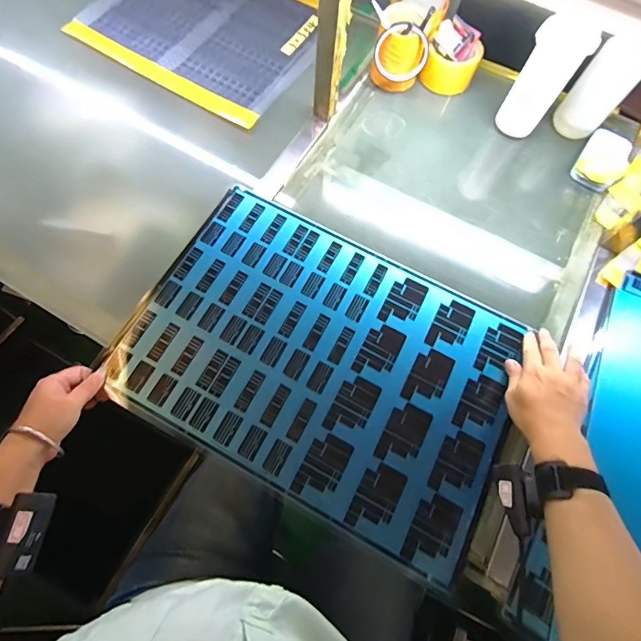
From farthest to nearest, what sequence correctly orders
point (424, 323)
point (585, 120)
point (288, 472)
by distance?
1. point (585, 120)
2. point (424, 323)
3. point (288, 472)

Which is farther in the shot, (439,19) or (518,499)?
(439,19)

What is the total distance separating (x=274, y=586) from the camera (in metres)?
0.410

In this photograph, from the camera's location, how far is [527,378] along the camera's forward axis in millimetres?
482

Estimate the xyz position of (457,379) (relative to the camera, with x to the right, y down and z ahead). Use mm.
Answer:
(181, 78, 535)

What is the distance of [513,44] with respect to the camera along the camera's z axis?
0.645m

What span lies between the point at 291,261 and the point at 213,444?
264 millimetres

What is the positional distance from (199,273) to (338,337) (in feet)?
0.694

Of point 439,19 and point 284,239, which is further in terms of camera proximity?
point 439,19

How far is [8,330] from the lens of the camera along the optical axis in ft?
3.073

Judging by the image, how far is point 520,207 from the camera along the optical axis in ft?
2.100

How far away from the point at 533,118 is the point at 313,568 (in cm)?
75.8

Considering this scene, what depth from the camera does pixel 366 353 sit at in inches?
21.25

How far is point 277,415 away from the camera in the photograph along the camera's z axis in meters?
0.507

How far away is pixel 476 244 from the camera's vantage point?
610mm

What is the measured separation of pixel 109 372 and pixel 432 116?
0.675m

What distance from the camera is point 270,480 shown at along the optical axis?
1.582 feet

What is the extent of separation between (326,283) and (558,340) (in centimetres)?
33.1

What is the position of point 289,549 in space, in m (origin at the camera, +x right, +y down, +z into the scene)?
(-0.045, 0.324, 0.585)

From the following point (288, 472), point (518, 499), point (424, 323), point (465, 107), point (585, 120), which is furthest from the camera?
point (465, 107)

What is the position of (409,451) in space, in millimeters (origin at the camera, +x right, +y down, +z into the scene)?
(109, 161, 505)

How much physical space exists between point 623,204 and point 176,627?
769 mm

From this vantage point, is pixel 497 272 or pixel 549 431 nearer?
pixel 549 431
